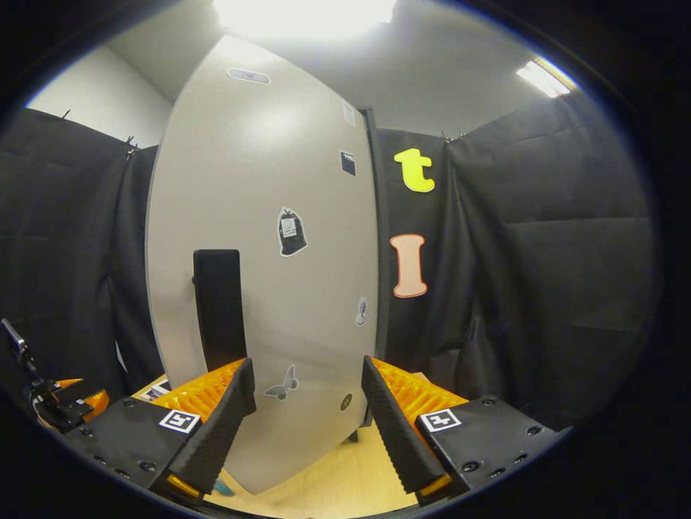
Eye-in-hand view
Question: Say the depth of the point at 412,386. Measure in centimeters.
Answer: Approximately 10.5 cm.

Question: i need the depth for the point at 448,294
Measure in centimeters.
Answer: 101.3 cm, roughly.

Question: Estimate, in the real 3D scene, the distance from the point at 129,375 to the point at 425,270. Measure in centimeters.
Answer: It comes to 147.7 cm.

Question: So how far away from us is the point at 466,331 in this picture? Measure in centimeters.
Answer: Depth: 95.8 cm.

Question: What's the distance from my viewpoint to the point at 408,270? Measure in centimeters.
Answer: Maybe 100.1 cm.

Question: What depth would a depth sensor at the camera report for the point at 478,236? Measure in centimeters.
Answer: Maybe 95.4 cm.

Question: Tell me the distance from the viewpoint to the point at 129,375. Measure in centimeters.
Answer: About 54.3 cm from the camera.

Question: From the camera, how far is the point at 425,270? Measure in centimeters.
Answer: Around 101.7 cm.

